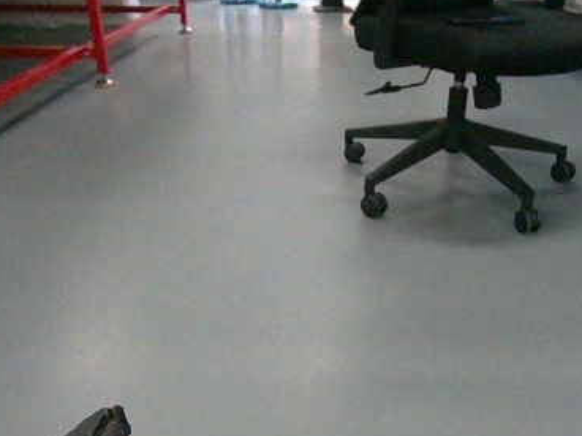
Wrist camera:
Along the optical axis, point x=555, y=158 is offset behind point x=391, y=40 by 1.6 ft.
